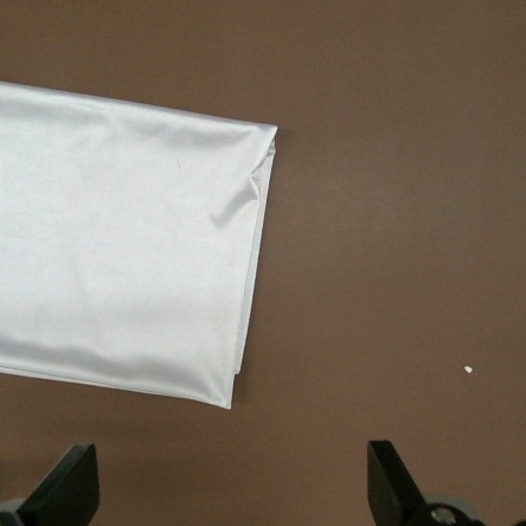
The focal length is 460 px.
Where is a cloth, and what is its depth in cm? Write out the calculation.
Pixel: (70, 235)
Edge pixels: (38, 376), (80, 95)
Apparent size = √((80 − 38)² + (376 − 95)²) = 284 px
True size ≈ 34.8 cm
Distance = focal length × true size ÷ apparent size = 460 × 34.8 ÷ 284 = 56.4 cm
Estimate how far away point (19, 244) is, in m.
0.562
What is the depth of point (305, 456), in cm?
59.0
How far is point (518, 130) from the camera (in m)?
0.565
